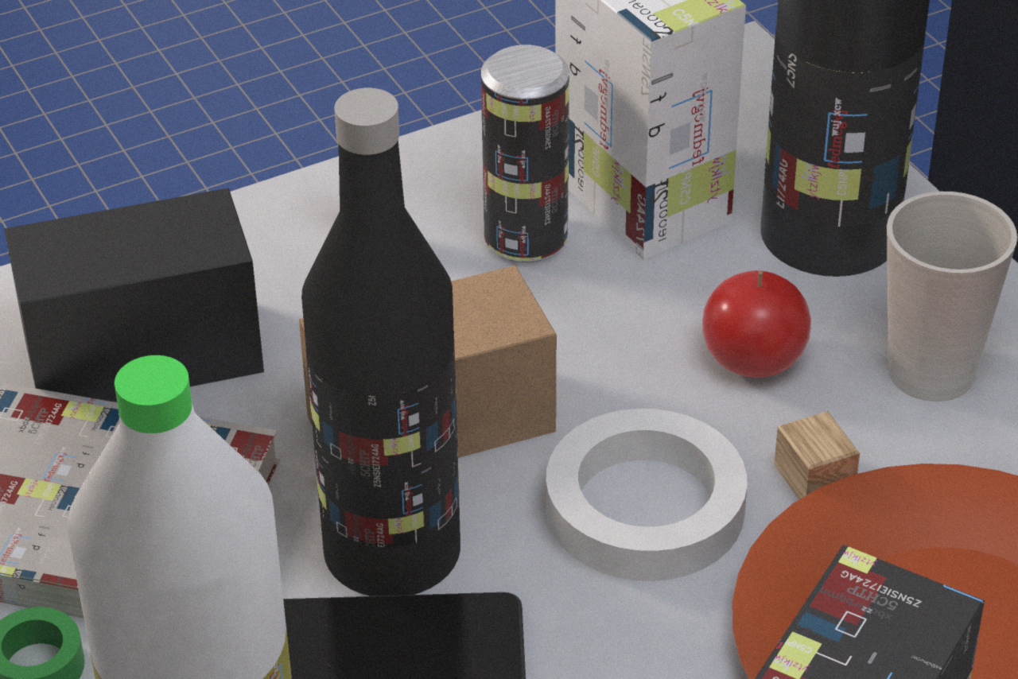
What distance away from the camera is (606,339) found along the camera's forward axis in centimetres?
148.0

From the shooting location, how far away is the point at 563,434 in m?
1.419

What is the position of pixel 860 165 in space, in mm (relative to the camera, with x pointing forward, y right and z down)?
(1465, 210, -104)

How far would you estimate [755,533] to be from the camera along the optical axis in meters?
1.359

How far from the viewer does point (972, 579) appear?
1.326 metres

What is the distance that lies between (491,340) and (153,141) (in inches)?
64.87

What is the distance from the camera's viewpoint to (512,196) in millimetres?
1496

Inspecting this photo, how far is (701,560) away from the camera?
1332 millimetres

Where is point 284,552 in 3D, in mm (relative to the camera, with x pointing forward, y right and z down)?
(1350, -124, 118)

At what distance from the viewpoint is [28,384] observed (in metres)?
1.455

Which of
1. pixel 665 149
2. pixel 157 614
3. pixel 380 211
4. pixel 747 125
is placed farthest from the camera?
pixel 747 125

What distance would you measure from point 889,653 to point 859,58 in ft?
1.626

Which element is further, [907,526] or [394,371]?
[907,526]

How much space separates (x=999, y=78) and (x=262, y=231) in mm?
594

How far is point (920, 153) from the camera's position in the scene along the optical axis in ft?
9.543

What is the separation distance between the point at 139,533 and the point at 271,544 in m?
0.064

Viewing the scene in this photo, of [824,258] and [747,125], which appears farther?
[747,125]

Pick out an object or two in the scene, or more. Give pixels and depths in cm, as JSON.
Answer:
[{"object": "can", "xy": [525, 152], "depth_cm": 147.2}, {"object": "box", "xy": [137, 293], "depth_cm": 139.4}]
